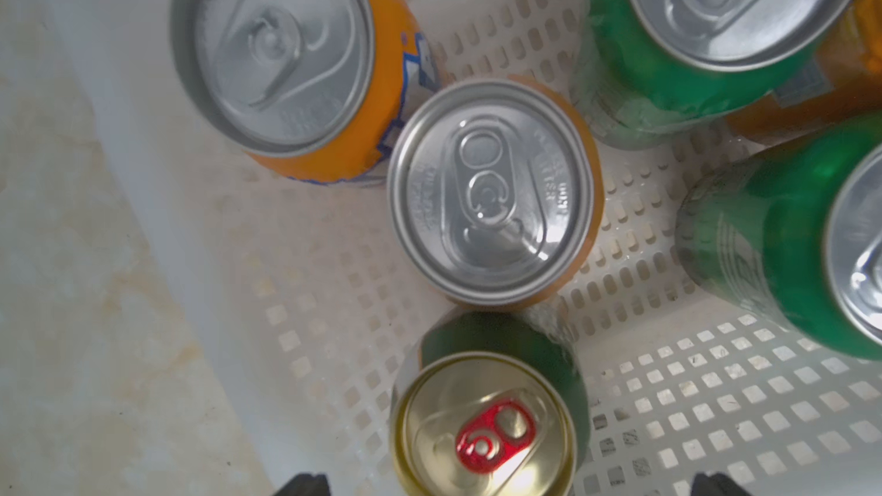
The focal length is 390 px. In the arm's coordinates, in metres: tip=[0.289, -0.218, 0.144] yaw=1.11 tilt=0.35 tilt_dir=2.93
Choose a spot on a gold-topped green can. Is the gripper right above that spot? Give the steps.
Gold-topped green can: at (481, 443)
Where the gripper would land: (499, 439)
Offset right in the image: about -0.005 m
Offset up in the image: about -0.001 m
Image right, in the arm's axes = (cos(yaw), sin(yaw)) = (cos(1.11), sin(1.11)) = (0.445, 0.896)
Image up, in the arm's axes = (-sin(yaw), cos(yaw)) = (-0.896, 0.445)
Move = offset right * image right + offset up * image up = -0.005 * (0.445, 0.896) + (-0.001) * (-0.896, 0.445) = (-0.001, -0.005) m
Goal = tip + move = (0.289, -0.218) + (-0.001, -0.005) = (0.288, -0.223) m
Length of the move = sqrt((-0.001)^2 + (-0.005)^2) = 0.005 m
Lined up (within 0.02 m)? 0.005 < 0.02, so yes
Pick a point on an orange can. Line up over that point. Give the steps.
Orange can: at (495, 189)
Where the gripper would land: (499, 439)
Offset right in the image: about -0.001 m
Offset up in the image: about 0.064 m
Image right, in the arm's axes = (cos(yaw), sin(yaw)) = (cos(1.11), sin(1.11)) = (0.445, 0.896)
Image up, in the arm's axes = (-sin(yaw), cos(yaw)) = (-0.896, 0.445)
Move = offset right * image right + offset up * image up = -0.001 * (0.445, 0.896) + 0.064 * (-0.896, 0.445) = (-0.058, 0.028) m
Goal = tip + move = (0.289, -0.218) + (-0.058, 0.028) = (0.231, -0.190) m
Length of the move = sqrt((-0.058)^2 + 0.028^2) = 0.064 m
Lined up already (within 0.02 m)? 0.064 >= 0.02, so no
